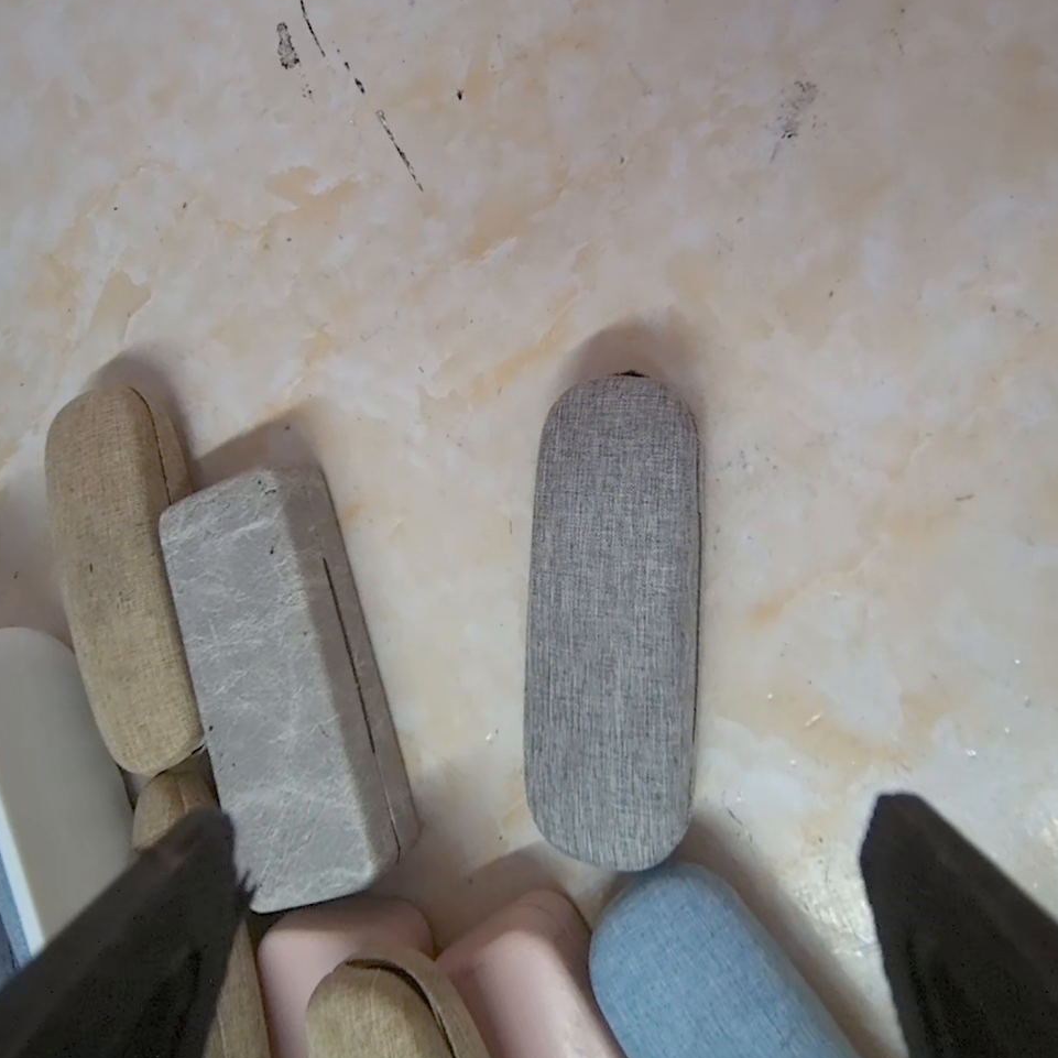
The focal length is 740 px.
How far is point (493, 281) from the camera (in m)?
0.314
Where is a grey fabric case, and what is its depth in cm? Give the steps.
Pixel: (615, 500)
Opposite edges: (529, 619), (697, 624)
Size in pixels = √((697 − 529)² + (624 − 619)²) = 168 px
Physical size ≈ 6.0 cm
Distance = focal length × physical size ÷ size in pixels = 740 × 6.0 ÷ 168 = 26.4 cm
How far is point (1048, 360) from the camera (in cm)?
24.9
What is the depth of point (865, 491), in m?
0.266
